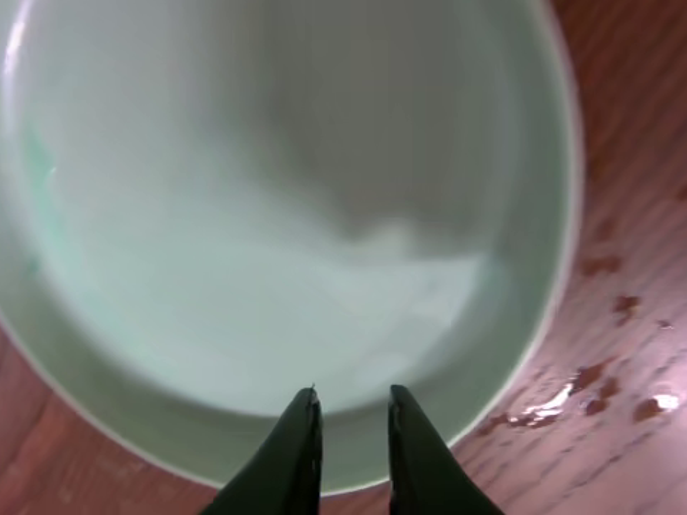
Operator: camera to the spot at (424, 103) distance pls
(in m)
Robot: The spot at (424, 103) sits about 0.118 meters away.
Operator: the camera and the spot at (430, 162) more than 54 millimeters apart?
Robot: Yes
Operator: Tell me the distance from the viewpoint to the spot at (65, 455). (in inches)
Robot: Depth: 8.8 inches.
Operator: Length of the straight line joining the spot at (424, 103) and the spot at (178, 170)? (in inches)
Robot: About 3.2 inches.
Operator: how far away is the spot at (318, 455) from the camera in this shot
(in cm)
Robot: It's about 6.6 centimeters away.
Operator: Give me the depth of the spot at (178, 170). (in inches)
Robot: About 5.9 inches.
